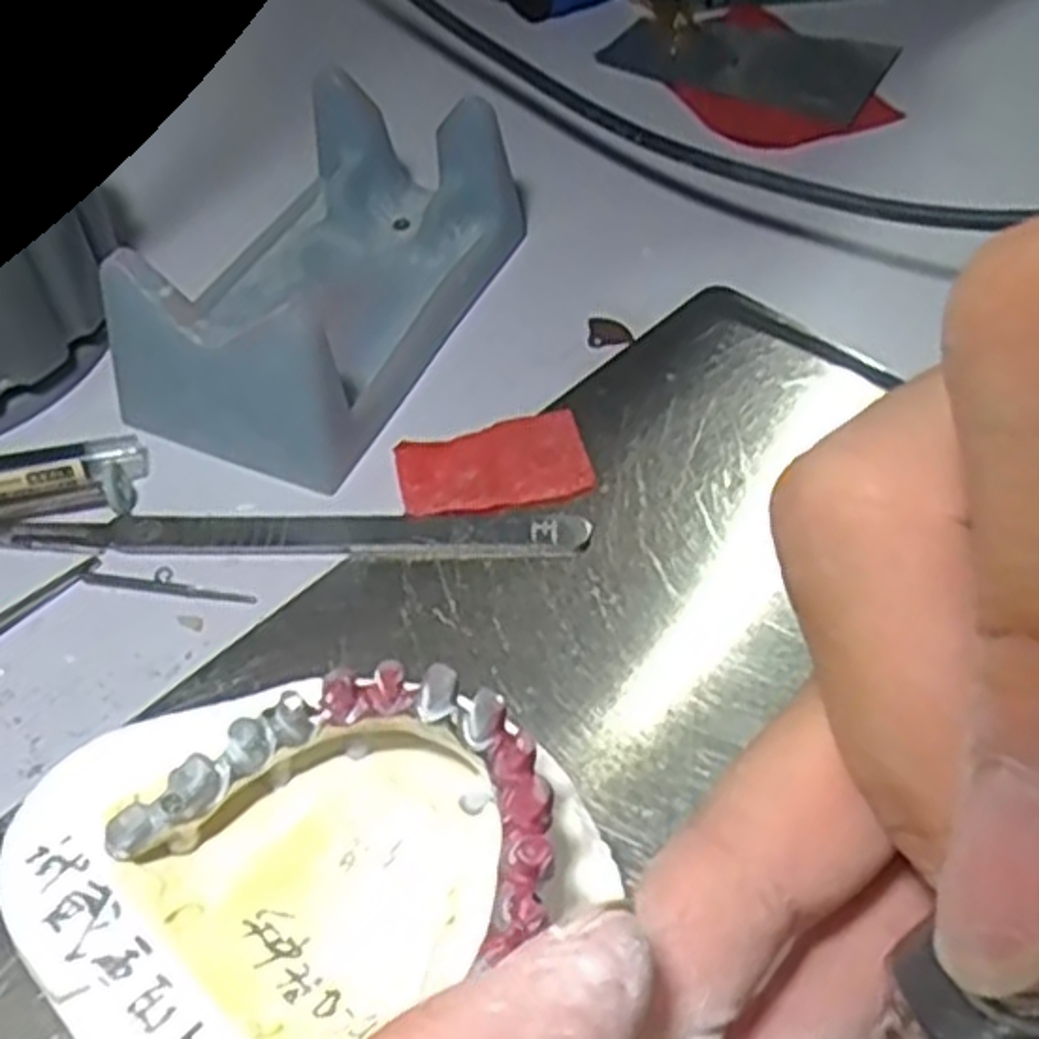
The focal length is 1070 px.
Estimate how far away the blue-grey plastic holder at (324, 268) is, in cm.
26.2
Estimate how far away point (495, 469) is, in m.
0.242
